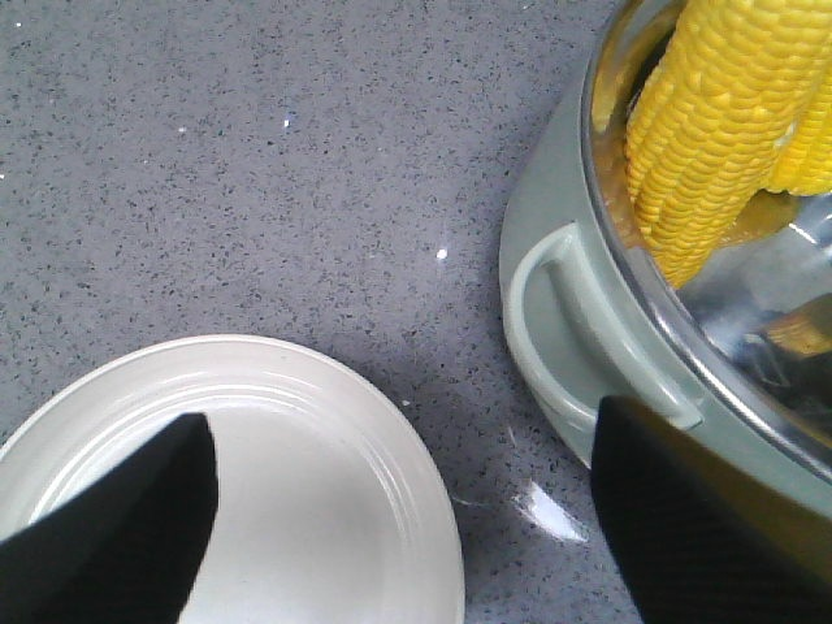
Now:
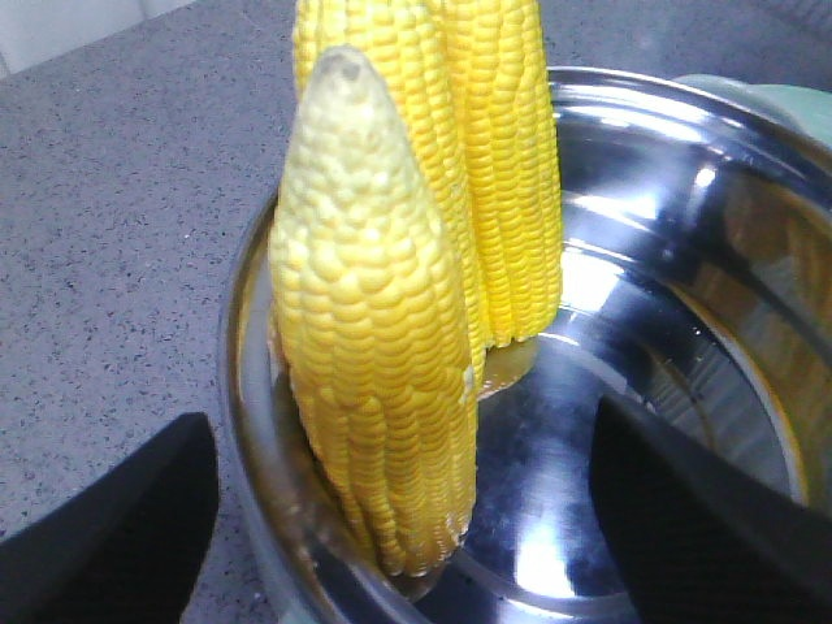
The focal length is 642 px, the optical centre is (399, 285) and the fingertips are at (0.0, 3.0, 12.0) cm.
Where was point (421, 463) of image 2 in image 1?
[714, 179]
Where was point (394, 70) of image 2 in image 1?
out of view
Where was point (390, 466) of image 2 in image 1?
[693, 166]
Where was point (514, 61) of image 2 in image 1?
out of view
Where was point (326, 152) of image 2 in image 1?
out of view
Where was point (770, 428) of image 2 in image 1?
out of view
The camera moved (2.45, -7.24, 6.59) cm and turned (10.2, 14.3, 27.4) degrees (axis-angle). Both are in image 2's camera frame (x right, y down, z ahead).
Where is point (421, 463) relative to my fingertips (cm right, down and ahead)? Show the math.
Match in image 1: (714, 179)
Lens distortion: small
Without the rotation = (714, 179) rotated by (-10.2, -14.3, -27.4) degrees = (485, 210)
Parallax in y = 210 - 463 = -253 px
Pixels from centre = 210 - 285 = -75 px
Depth = (focal length × move down - pixels from centre × move ahead) / parallax = (642 × (-7.24) - (-75) × 6.59) / (-253) = (-4648.08 - (-494.25)) / (-253) = -4153.83 / (-253) = 16.4 cm
Right of the camera = (x - centre x) × depth / focal length = (421 - 399) × 16.4 / 642 = 0.6 cm
Down from the camera = (y - centre y) × depth / focal length = (463 - 285) × 16.4 / 642 = 4.5 cm
Offset = (right, down, depth) - fingertips = (0.6, 4.5, 16.4) - (0.0, 3.0, 12.0) = (0.6, 1.5, 4.4) cm
Would the fingertips close on that exact spot? no
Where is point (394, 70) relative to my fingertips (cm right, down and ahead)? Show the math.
Match in image 1: out of view, so can't triangulate
Depth ≈ 16.6 cm
Right of the camera = (x - centre x) × depth / focal length = (394 - 399) × 16.6 / 642 = -0.1 cm
Down from the camera = (y - centre y) × depth / focal length = (70 - 285) × 16.6 / 642 = -5.6 cm
Offset = (right, down, depth) - fingertips = (-0.1, -5.6, 16.6) - (0.0, 3.0, 12.0) = (-0.1, -8.6, 4.6) cm
Would the fingertips close on that exact spot? no
